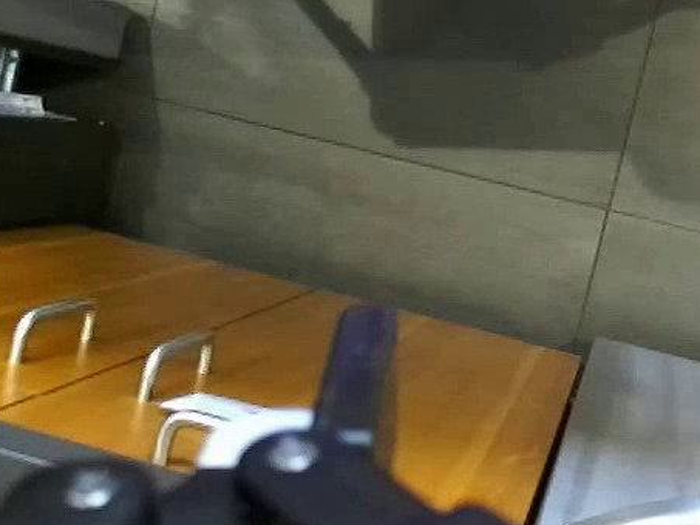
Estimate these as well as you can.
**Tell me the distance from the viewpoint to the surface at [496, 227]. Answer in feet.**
Approximately 4.1 feet.

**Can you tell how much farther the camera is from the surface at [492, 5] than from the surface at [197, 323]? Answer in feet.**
I'd say 0.9 feet.

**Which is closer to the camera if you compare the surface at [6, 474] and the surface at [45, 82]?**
The surface at [6, 474] is closer.

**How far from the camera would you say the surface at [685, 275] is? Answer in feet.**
I'd estimate 4.0 feet.

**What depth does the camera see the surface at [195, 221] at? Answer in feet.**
Depth: 4.4 feet.

